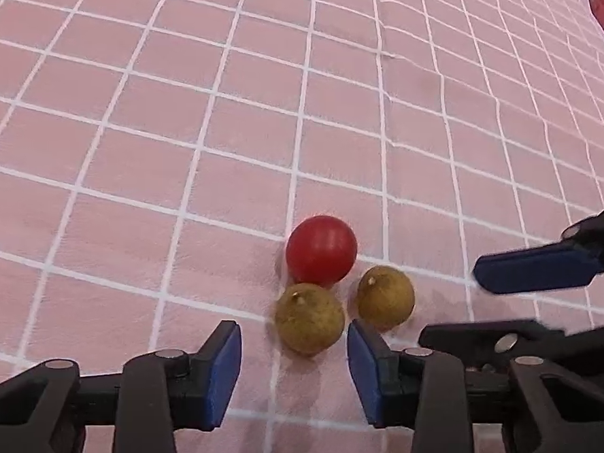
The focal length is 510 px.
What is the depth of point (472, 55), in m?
0.365
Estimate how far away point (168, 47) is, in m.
0.262
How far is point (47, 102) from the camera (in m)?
0.219
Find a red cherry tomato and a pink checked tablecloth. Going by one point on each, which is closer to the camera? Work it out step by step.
Red cherry tomato: pixel (322, 249), depth ≈ 19.8 cm
Pink checked tablecloth: pixel (224, 63), depth ≈ 26.9 cm
Compare the depths: 19.8 < 26.9
Answer: red cherry tomato
